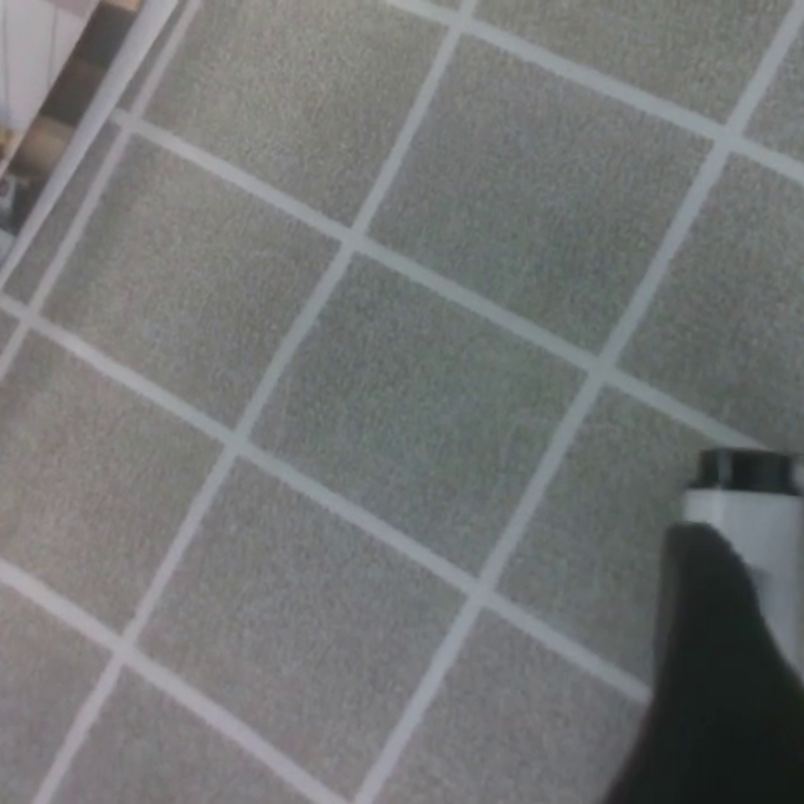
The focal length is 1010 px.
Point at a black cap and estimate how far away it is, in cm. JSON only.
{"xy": [729, 469], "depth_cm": 14.3}
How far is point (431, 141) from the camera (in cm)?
16.9
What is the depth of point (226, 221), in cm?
17.6
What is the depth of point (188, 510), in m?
0.172
